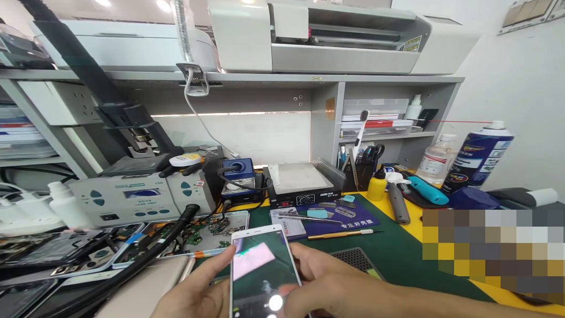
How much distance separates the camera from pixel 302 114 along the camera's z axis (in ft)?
1.78

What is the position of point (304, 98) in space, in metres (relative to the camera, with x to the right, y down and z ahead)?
(0.069, -0.240, 0.507)

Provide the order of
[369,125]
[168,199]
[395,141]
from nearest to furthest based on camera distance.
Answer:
[168,199]
[369,125]
[395,141]

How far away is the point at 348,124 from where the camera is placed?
1.273 ft

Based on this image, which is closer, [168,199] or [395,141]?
[168,199]

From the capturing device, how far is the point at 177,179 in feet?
1.03

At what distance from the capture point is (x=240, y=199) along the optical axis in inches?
15.16

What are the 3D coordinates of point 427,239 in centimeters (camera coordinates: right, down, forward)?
(24.9, 18.2, 26.5)

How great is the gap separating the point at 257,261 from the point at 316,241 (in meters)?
0.12

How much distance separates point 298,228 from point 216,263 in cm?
16.6

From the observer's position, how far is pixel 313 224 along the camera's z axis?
1.009 ft

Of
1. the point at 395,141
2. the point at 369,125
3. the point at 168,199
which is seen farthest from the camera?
the point at 395,141

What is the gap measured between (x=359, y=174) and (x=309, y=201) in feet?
0.52

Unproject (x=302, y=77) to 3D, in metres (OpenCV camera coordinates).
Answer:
(0.041, -0.210, 0.329)

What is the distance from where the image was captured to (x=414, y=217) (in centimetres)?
30.7

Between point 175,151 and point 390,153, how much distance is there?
64.3cm

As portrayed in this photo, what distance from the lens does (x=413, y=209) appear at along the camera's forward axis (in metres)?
0.33

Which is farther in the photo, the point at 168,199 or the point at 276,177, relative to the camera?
the point at 276,177

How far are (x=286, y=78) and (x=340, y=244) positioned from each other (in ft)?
1.33

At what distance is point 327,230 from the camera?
11.45 inches

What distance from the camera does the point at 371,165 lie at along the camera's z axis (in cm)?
39.2

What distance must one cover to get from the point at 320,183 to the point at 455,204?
0.28m

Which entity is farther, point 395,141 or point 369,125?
point 395,141
